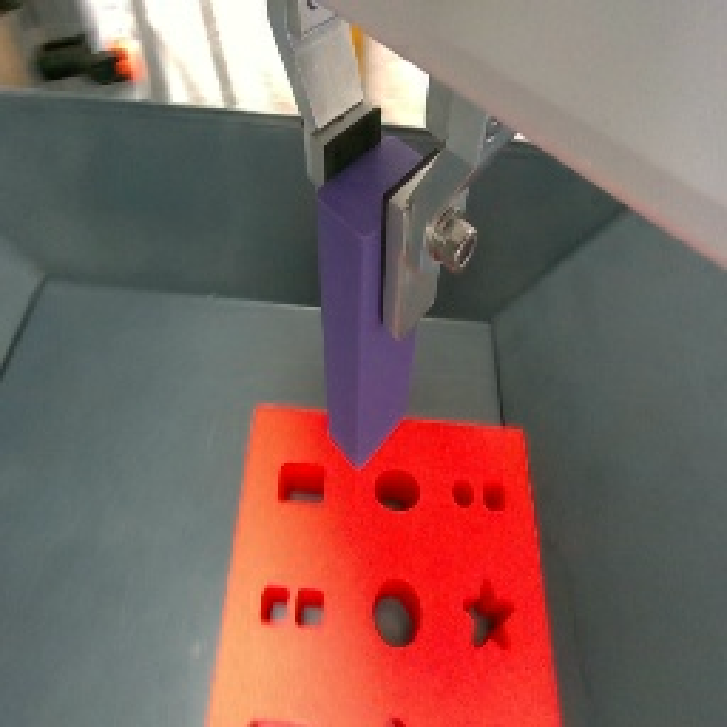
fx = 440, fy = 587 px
I need to know: is the point at (58, 413) over 8 inches from the camera?
1: Yes
2: No
1

Report the depth value at the point at (282, 359).
1: 9 inches
2: 18 inches
2

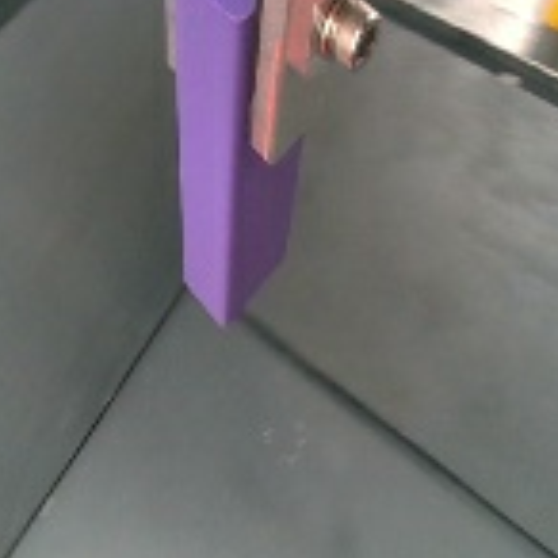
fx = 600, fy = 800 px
I need to know: is the point at (407, 231) over 8 inches from the camera?
1: No
2: Yes
2

Report the depth value at the point at (9, 223).
1: 28 inches
2: 16 inches
3: 49 inches
2

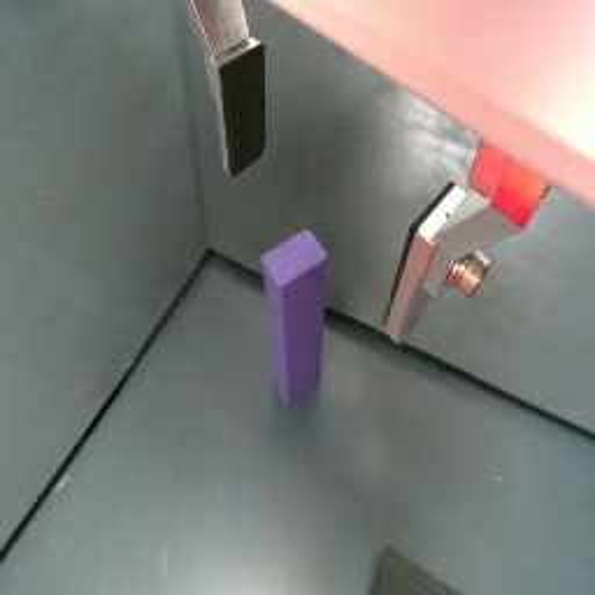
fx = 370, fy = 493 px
I need to know: is the point at (361, 565) over 20 inches from the camera?
1: Yes
2: No
2

Report the depth value at the point at (461, 407).
1: 10 inches
2: 6 inches
3: 2 inches
4: 4 inches
1

